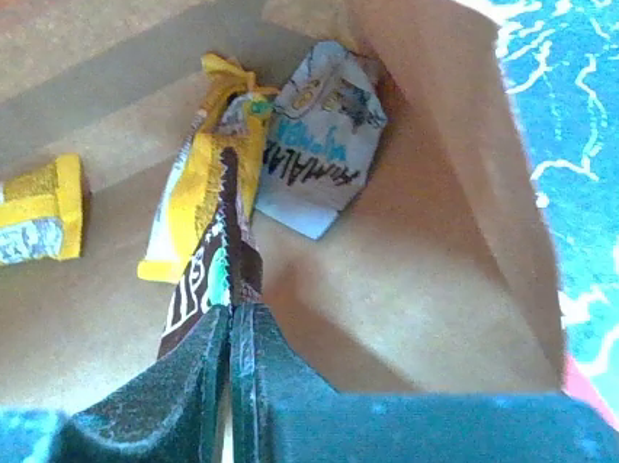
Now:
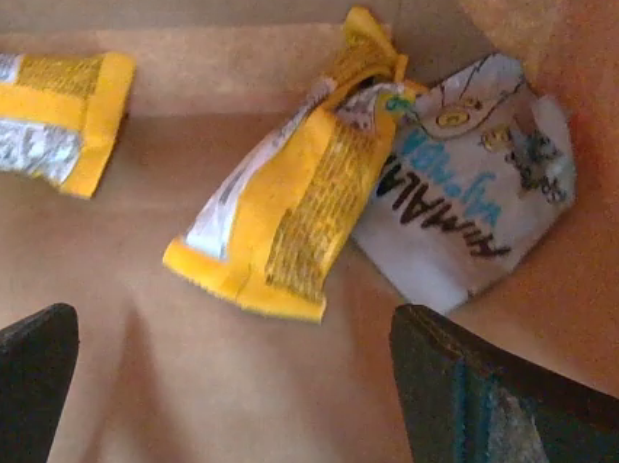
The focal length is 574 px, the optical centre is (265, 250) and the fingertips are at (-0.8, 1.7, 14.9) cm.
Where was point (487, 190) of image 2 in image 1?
[335, 138]
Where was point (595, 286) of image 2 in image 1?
[411, 171]
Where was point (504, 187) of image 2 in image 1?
[344, 131]
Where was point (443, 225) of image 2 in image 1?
[315, 175]
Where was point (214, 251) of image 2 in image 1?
[166, 255]
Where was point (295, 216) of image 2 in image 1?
[204, 208]
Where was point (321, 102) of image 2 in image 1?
[199, 127]
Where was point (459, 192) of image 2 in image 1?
[320, 147]
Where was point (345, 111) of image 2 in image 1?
[222, 126]
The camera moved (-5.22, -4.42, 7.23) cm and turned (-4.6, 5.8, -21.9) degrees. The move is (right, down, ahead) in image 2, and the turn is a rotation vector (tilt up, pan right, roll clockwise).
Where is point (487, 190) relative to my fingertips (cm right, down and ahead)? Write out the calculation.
In image 1: (335, 138)
Lens distortion: small
With the camera's turn undone = (335, 138) rotated by (4.6, -5.8, 21.9) degrees = (324, 116)
Parallax in x = 324 − 487 = -163 px
Pixels from centre = 324 − 265 = 59 px
Depth = (focal length × move right − pixels from centre × move ahead) ÷ parallax = (574 × (-5.22) − 59 × 7.23) ÷ (-163) = (-2996.28 − 426.57) ÷ (-163) = -3422.85 ÷ (-163) = 21.0 cm
Right of the camera = (x − centre x) × depth ÷ focal length = (487 − 265) × 21.0 ÷ 574 = 8.1 cm
Down from the camera = (y − centre y) × depth ÷ focal length = (190 − 250) × 21.0 ÷ 574 = -2.2 cm
Offset = (right, down, depth) − fingertips = (8.1, -2.2, 21.0) − (-0.8, 1.7, 14.9) = (8.9, -3.9, 6.1) cm
Between the fingers? no
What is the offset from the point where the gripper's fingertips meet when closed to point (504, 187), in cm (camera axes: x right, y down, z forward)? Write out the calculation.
In image 1: (344, 131)
Lens distortion: small
With the camera's turn undone = (344, 131) rotated by (4.6, -5.8, 21.9) degrees = (335, 113)
Parallax in x = 335 − 504 = -169 px
Pixels from centre = 335 − 265 = 70 px
Depth = (focal length × move right − pixels from centre × move ahead) ÷ parallax = (574 × (-5.22) − 70 × 7.23) ÷ (-169) = (-2996.28 − 506.1) ÷ (-169) = -3502.38 ÷ (-169) = 20.7 cm
Right of the camera = (x − centre x) × depth ÷ focal length = (504 − 265) × 20.7 ÷ 574 = 8.6 cm
Down from the camera = (y − centre y) × depth ÷ focal length = (187 − 250) × 20.7 ÷ 574 = -2.3 cm
Offset = (right, down, depth) − fingertips = (8.6, -2.3, 20.7) − (-0.8, 1.7, 14.9) = (9.4, -4.0, 5.8) cm
Between the fingers? no
